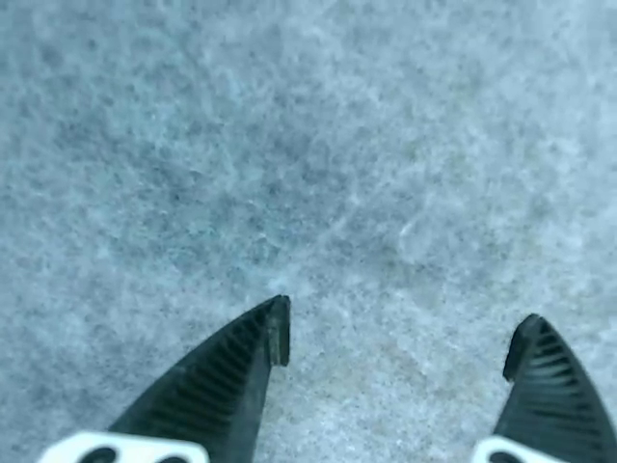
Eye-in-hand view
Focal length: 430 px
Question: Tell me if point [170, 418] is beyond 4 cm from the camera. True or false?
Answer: True

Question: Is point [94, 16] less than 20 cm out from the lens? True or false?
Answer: True

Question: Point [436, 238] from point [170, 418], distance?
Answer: The real-world distance between point [436, 238] and point [170, 418] is approximately 8.0 cm.

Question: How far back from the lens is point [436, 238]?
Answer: Point [436, 238] appears at a camera distance of 12.1 cm.

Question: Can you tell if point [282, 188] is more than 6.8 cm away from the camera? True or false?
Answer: True

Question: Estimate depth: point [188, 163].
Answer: The range from the camera to point [188, 163] is 11.5 cm.

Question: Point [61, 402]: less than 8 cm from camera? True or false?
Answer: False

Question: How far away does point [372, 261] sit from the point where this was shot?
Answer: From the lens, point [372, 261] is about 12.2 cm away.

